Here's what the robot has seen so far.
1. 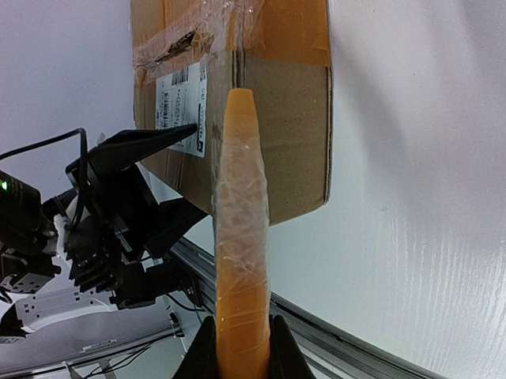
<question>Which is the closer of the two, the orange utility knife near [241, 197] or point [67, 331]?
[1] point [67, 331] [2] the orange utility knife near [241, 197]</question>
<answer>2</answer>
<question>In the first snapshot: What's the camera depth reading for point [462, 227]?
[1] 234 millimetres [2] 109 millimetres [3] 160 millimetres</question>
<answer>2</answer>
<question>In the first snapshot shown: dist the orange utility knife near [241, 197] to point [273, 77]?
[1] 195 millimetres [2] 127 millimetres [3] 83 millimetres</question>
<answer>3</answer>
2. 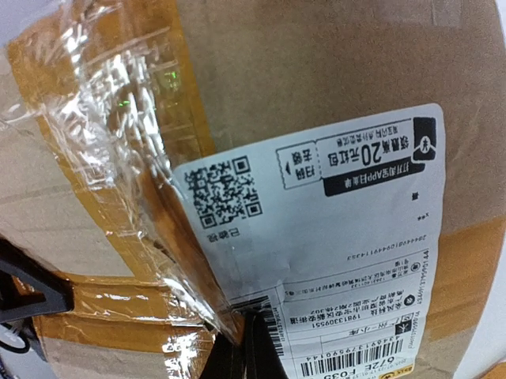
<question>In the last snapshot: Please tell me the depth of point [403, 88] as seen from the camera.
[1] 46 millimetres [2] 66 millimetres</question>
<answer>2</answer>
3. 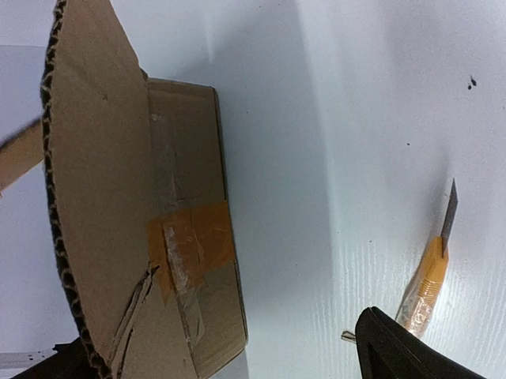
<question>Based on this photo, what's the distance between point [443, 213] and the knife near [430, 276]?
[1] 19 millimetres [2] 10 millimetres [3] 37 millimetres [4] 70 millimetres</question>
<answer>3</answer>
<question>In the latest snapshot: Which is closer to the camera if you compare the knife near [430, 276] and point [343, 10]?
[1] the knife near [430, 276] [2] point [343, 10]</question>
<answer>1</answer>
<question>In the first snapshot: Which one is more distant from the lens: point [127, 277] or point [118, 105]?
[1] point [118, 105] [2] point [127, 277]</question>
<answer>1</answer>
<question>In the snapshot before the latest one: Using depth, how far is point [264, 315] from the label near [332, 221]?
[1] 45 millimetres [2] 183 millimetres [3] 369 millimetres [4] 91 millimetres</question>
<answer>1</answer>
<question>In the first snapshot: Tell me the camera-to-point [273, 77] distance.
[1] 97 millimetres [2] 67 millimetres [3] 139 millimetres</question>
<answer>3</answer>
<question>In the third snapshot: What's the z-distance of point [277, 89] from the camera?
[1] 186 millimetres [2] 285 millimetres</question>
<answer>1</answer>
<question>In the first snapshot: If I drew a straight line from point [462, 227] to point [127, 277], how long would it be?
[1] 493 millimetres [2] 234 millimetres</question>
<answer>1</answer>
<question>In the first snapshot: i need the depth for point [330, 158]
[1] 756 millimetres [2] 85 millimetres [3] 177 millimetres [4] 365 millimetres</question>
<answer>3</answer>
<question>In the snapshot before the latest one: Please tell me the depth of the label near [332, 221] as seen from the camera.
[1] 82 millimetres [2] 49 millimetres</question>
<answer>1</answer>
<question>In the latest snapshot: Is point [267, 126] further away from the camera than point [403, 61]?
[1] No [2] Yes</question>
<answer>2</answer>
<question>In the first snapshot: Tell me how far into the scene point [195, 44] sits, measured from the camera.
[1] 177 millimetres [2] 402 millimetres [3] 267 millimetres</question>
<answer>1</answer>
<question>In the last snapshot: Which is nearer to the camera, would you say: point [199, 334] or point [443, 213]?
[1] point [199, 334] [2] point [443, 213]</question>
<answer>2</answer>
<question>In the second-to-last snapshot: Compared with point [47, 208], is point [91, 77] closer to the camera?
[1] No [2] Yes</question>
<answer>2</answer>
